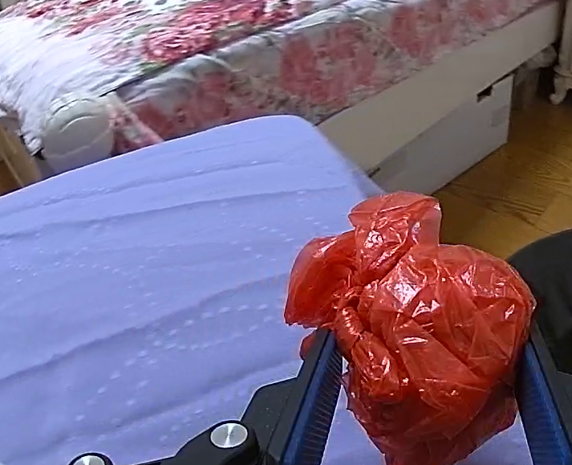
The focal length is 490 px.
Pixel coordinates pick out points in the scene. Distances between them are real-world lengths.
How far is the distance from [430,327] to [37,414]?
207mm

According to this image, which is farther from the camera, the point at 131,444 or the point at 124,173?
the point at 124,173

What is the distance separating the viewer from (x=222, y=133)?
0.39 meters

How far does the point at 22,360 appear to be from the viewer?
240 mm

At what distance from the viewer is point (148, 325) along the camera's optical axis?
0.24m

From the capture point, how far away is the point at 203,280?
10.35 inches

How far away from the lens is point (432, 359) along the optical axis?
0.10m

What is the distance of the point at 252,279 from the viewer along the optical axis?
256 mm

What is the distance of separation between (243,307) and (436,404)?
0.524 ft

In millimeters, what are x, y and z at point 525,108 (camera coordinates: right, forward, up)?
(859, 1603, 459)

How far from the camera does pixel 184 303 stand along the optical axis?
252 millimetres

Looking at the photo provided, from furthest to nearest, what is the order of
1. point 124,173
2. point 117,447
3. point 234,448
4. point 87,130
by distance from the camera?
point 87,130 → point 124,173 → point 117,447 → point 234,448

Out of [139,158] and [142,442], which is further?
[139,158]

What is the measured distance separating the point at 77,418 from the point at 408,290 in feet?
0.59

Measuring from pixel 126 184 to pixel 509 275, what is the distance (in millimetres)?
309

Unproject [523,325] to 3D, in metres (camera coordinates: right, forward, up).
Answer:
(0.050, 0.096, -0.021)

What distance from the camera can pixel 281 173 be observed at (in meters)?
0.33
